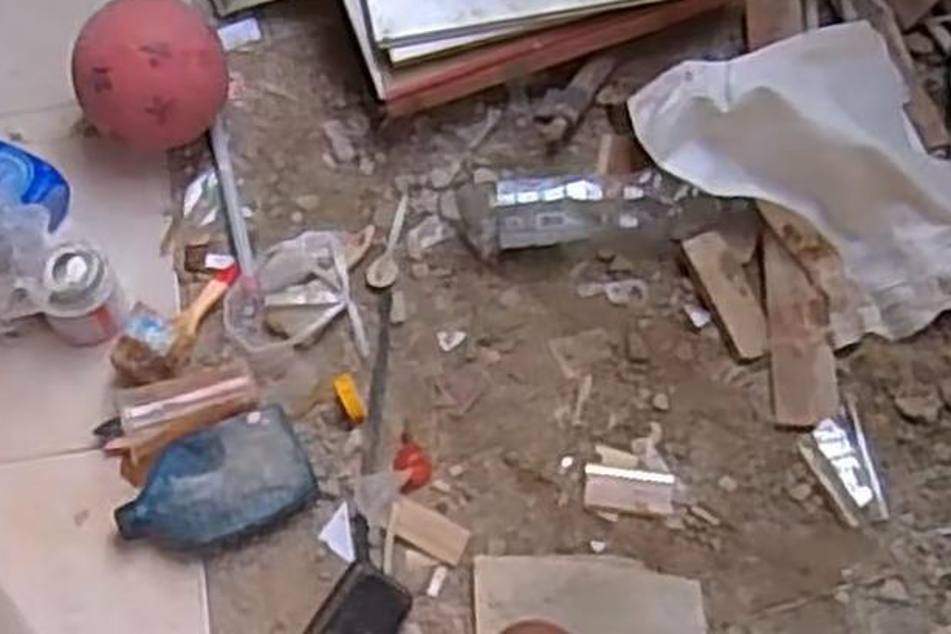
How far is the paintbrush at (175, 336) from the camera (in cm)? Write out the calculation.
Edge pixels: (230, 261), (156, 381)
Real span across the view ≈ 17.0 cm
Apparent span = √((230 − 156)² + (381 − 261)²) = 141 px
Focal length ≈ 1190 px
Depth = focal length × real span ÷ apparent span = 1190 × 17.0 ÷ 141 = 143.5 cm
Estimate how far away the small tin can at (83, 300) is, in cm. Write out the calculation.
Edge pixels: (79, 242), (79, 346)
Real span across the view ≈ 12.3 cm
Apparent span = 346 − 242 = 104 px
Depth = focal length × real span ÷ apparent span = 1190 × 12.3 ÷ 104 = 140.7 cm
